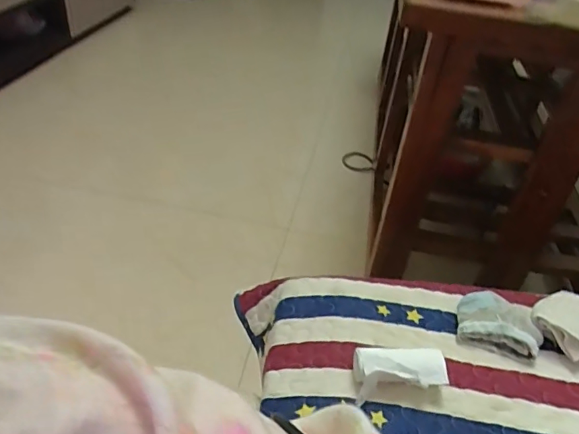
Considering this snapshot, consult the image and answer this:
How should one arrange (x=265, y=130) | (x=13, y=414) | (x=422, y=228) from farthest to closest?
(x=265, y=130) > (x=422, y=228) > (x=13, y=414)

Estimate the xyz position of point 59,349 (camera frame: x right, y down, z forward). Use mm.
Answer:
(-104, 60, 231)

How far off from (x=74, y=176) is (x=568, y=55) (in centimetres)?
148.0

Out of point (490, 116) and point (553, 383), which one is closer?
point (553, 383)

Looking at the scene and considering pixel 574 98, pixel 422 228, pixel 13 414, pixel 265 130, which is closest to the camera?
pixel 13 414

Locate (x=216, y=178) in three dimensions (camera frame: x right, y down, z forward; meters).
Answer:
(-0.240, -0.127, 1.663)

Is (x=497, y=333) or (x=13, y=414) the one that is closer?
(x=13, y=414)

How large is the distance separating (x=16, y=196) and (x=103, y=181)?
27.9 centimetres

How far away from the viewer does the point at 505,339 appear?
564mm

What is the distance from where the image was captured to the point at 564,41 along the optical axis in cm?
71.3

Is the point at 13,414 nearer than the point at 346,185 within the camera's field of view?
Yes

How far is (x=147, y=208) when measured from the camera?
1.49 metres

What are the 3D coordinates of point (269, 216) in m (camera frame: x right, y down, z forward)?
(-0.058, -0.001, 1.492)

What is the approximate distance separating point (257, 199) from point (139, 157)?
0.49m

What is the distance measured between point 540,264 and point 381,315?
63.0cm

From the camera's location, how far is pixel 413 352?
1.738ft

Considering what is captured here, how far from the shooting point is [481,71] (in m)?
1.47

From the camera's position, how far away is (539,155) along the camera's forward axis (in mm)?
922

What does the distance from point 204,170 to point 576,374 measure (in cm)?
128.9

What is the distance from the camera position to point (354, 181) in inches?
62.43

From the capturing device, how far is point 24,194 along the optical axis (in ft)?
5.30

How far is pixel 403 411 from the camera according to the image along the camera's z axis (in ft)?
1.65

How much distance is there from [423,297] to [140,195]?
1072 mm
